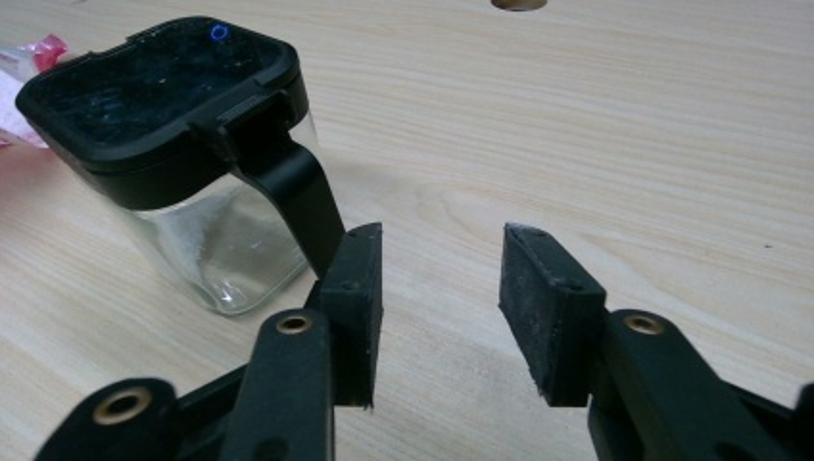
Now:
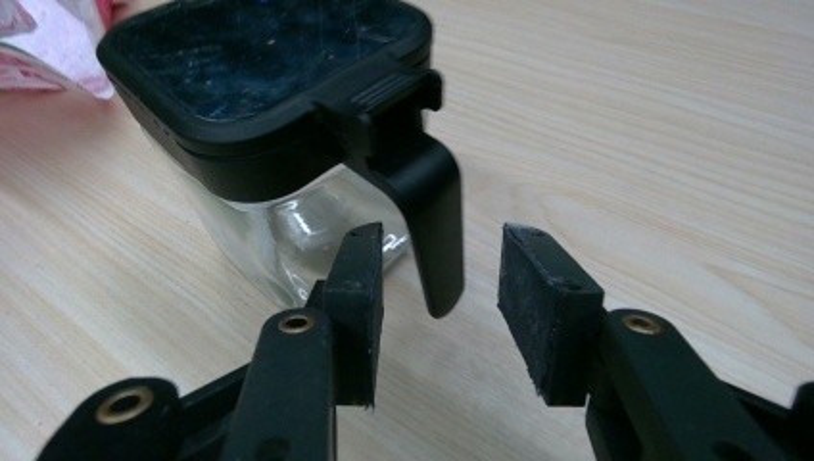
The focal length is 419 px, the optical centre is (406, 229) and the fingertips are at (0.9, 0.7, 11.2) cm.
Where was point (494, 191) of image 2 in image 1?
[402, 193]
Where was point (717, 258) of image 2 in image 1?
[591, 228]
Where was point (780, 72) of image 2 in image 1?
[650, 69]
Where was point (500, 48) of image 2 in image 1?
[411, 71]
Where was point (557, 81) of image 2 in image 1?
[460, 94]
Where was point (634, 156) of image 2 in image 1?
[524, 151]
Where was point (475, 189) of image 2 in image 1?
[385, 193]
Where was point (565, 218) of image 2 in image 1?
[463, 208]
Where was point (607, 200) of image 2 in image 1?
[500, 190]
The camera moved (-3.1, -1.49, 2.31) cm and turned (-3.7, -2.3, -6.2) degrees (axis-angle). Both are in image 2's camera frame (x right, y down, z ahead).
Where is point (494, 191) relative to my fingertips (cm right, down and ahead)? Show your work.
In image 1: (402, 193)
Lens distortion: small
Corrected for the turn = (402, 193) rotated by (3.7, 2.3, 6.2) degrees = (424, 166)
Parallax in x = 424 - 494 = -70 px
Pixels from centre = 424 - 406 = 18 px
Depth = (focal length * move right - pixels from centre * move ahead) / parallax = (419 * (-3.1) - 18 * 2.31) / (-70) = (-1298.9 - 41.58) / (-70) = -1340.48 / (-70) = 19.1 cm
Right of the camera = (x - centre x) * depth / focal length = (494 - 406) * 19.1 / 419 = 4.0 cm
Down from the camera = (y - centre y) * depth / focal length = (191 - 229) * 19.1 / 419 = -1.7 cm
Offset = (right, down, depth) - fingertips = (4.0, -1.7, 19.1) - (0.9, 0.7, 11.2) = (3.1, -2.4, 7.9) cm
Would the fingertips close on that exact spot? no
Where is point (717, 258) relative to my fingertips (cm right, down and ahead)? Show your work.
In image 1: (591, 228)
Lens distortion: small
Corrected for the turn = (591, 228) rotated by (3.7, 2.3, 6.2) degrees = (612, 222)
Parallax in x = 612 - 717 = -105 px
Pixels from centre = 612 - 406 = 206 px
Depth = (focal length * move right - pixels from centre * move ahead) / parallax = (419 * (-3.1) - 206 * 2.31) / (-105) = (-1298.9 - 475.86) / (-105) = -1774.76 / (-105) = 16.9 cm
Right of the camera ≈ 12.7 cm
Down from the camera ≈ 1.2 cm
Offset = (right, down, depth) - fingertips = (12.7, 1.2, 16.9) - (0.9, 0.7, 11.2) = (11.8, 0.5, 5.7) cm
Would the fingertips close on that exact spot? no
